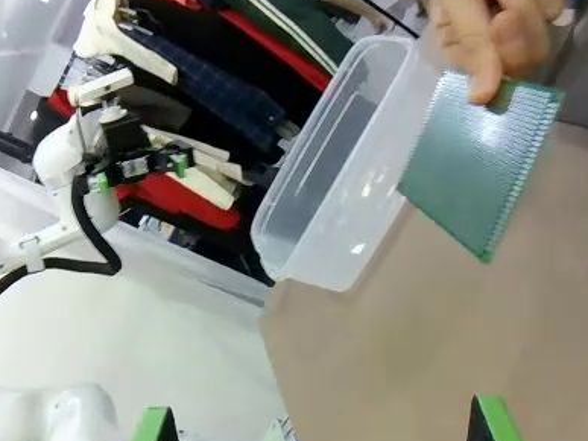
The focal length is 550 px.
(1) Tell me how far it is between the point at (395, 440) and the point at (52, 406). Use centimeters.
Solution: 54.3cm
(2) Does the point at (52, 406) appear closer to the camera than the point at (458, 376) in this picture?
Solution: no
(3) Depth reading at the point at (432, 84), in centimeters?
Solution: 59.4cm
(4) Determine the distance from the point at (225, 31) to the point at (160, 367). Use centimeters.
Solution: 115.2cm
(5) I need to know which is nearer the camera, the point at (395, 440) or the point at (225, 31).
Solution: the point at (395, 440)
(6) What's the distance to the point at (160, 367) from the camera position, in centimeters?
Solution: 184.5cm
